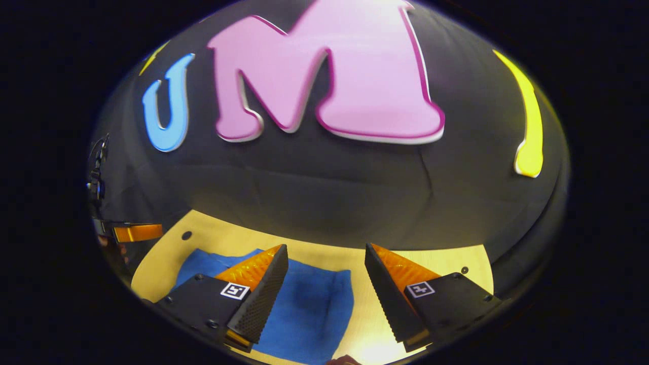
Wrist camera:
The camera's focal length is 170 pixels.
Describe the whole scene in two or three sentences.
A wide-angle view shows a dark, slightly wrinkled surface with colorful letter-like shapes on it, in pink, light blue and yellow. Closer to the camera, two black and orange gripper jaws reach in over a pale tan panel and a piece of blue material.
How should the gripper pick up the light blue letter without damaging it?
Grip it gently by its edges.
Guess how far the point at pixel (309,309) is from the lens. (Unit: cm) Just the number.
24
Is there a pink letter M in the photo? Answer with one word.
Yes
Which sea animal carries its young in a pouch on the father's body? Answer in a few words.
The seahorse
